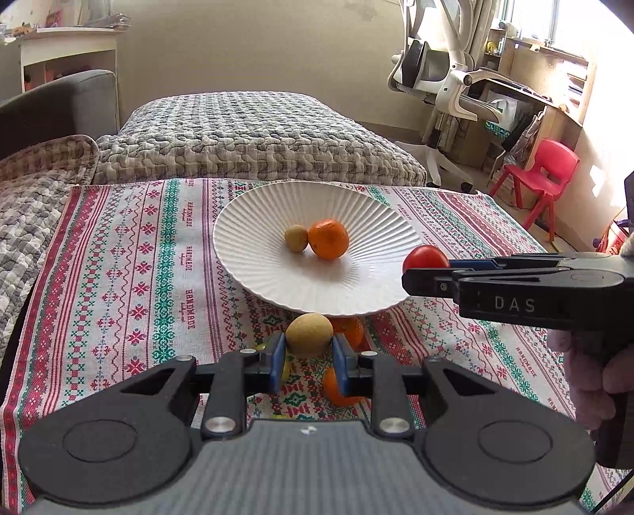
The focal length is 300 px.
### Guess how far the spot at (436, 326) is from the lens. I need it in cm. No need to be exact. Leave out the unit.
27

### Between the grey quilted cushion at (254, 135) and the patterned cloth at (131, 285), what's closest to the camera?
patterned cloth

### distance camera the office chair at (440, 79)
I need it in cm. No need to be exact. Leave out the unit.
101

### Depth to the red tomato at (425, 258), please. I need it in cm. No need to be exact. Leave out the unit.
19

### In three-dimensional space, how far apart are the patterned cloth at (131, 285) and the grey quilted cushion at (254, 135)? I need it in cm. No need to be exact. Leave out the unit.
31

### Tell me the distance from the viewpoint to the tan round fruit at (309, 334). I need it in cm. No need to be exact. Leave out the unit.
15

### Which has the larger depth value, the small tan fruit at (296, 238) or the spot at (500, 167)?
spot at (500, 167)

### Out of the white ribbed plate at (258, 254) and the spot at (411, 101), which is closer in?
white ribbed plate at (258, 254)

